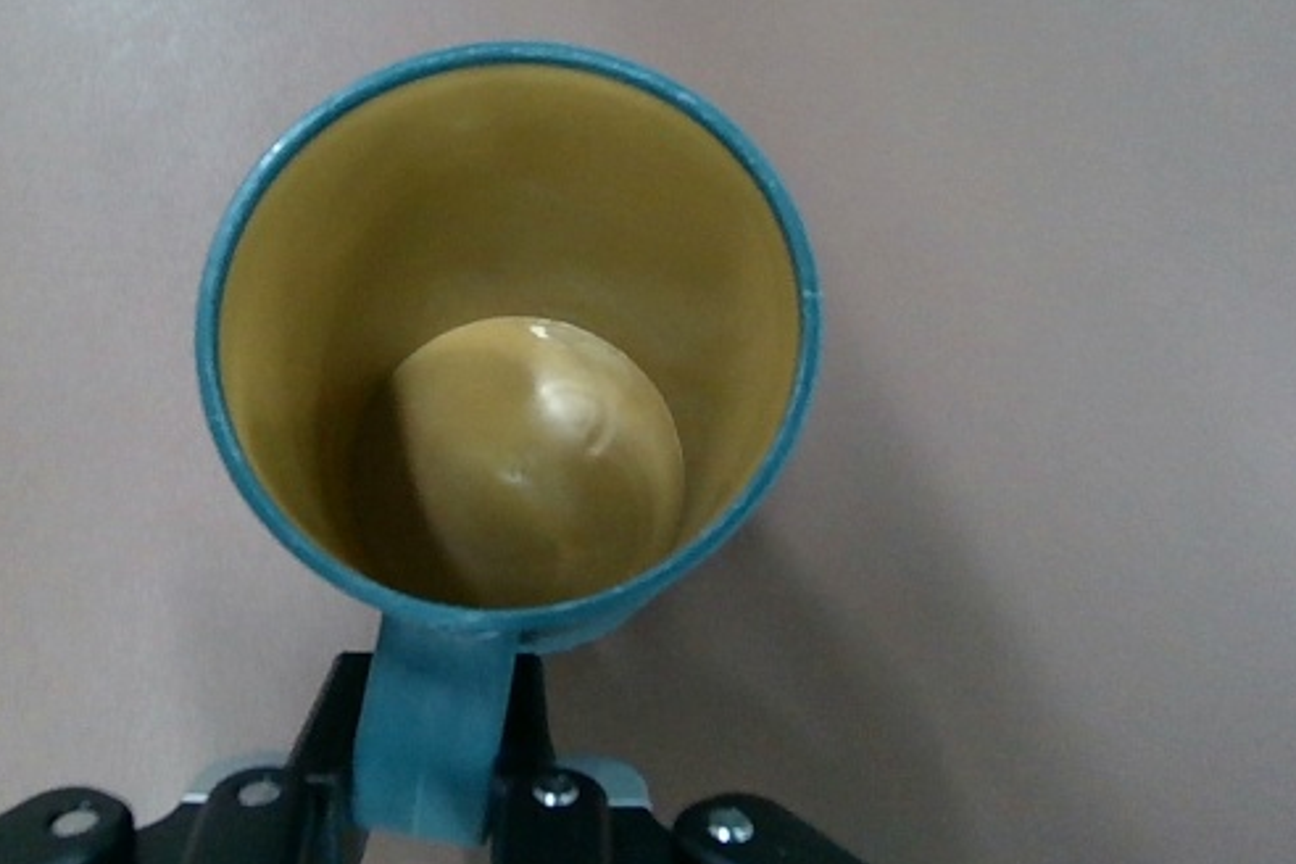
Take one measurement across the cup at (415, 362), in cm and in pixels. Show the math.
Physical size ≈ 7.4 cm
Edges: (229, 209), (676, 578)
Size in the image = √((676 − 229)² + (578 − 209)²) = 580 px
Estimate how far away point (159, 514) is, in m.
0.226
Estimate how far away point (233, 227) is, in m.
0.133
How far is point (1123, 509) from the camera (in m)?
0.222
